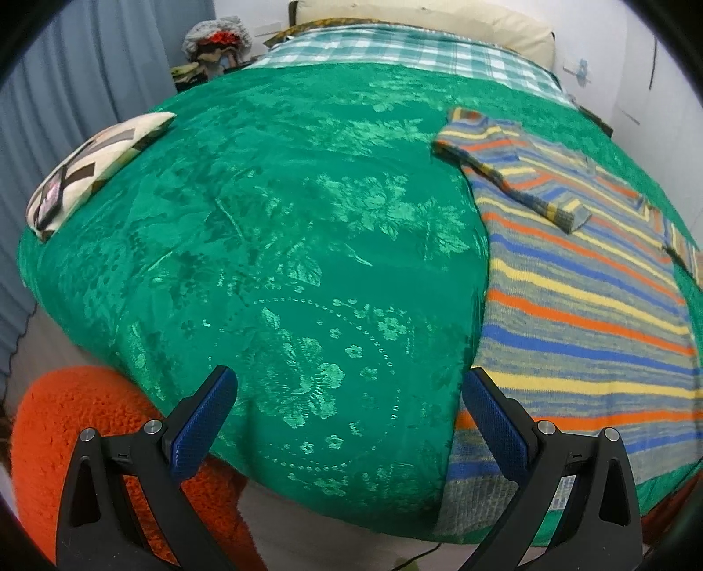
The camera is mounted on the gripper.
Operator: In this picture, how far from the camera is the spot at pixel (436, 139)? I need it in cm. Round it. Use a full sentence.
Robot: From the viewpoint of this photo, the spot at pixel (436, 139) is 27 cm away.
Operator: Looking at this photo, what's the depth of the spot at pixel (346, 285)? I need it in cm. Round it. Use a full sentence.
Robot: Looking through the camera, the spot at pixel (346, 285) is about 17 cm away.
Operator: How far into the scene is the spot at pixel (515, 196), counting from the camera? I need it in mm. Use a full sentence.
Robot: In this image, the depth of the spot at pixel (515, 196) is roughly 222 mm.
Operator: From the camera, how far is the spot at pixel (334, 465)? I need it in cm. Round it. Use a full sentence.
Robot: The spot at pixel (334, 465) is at a depth of 11 cm.
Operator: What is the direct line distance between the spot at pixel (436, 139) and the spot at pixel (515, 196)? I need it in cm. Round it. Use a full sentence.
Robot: The spot at pixel (436, 139) and the spot at pixel (515, 196) sit about 11 cm from each other.
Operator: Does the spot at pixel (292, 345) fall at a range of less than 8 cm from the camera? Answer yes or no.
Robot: No.
